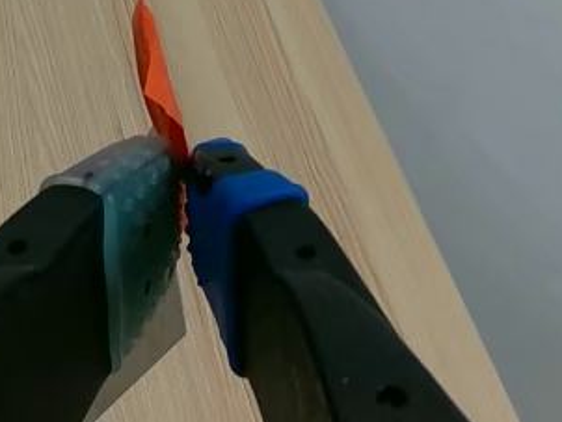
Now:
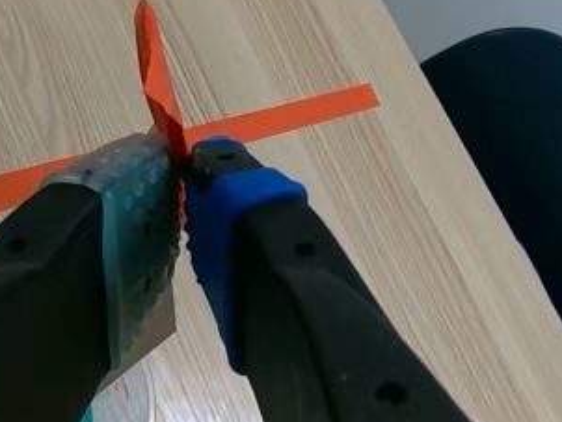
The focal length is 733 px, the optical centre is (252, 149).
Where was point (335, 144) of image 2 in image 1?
out of view
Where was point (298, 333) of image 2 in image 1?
on the gripper
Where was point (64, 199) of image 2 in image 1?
on the gripper
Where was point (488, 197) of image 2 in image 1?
out of view
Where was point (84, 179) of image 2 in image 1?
on the gripper
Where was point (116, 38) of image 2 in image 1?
out of view
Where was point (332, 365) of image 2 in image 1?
on the gripper
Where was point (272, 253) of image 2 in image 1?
on the gripper
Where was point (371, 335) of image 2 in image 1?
on the gripper
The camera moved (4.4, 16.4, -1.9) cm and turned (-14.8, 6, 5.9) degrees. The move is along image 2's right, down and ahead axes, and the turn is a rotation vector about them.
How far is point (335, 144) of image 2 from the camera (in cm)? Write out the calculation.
Same point in image 1: out of view, so can't triangulate
Depth by eye ≈ 51.5 cm
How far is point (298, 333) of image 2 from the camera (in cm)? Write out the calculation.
Same point in image 1: it moves with the camera, so can't triangulate
Depth by eye ≈ 7.8 cm
